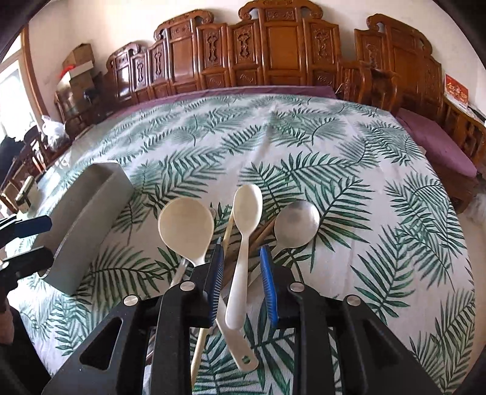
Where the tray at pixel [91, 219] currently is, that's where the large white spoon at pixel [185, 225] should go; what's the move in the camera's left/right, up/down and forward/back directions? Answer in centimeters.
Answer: Left 13.6 cm / up 0.1 cm / forward 0.7 cm.
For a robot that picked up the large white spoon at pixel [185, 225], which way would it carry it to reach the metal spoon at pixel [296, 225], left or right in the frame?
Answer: Right.
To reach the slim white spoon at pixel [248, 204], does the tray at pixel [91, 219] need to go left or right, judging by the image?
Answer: Right.
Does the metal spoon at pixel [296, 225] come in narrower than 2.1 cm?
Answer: No.
